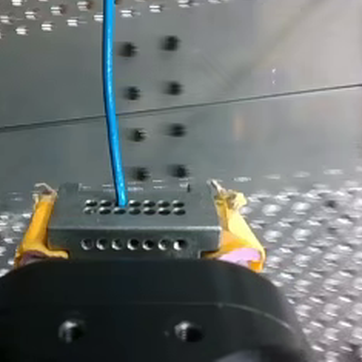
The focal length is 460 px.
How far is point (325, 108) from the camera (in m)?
0.312
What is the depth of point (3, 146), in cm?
36.6
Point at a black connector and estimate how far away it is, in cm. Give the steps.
Pixel: (131, 230)
Edge pixels: (49, 222), (217, 219)
Size in the image = sqrt((217 - 49)**2 + (222 - 219)**2) = 168 px
Physical size ~ 4.1 cm
Distance from the camera = focal length * physical size / size in the image = 460 * 4.1 / 168 = 11.2 cm
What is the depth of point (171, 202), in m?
0.120
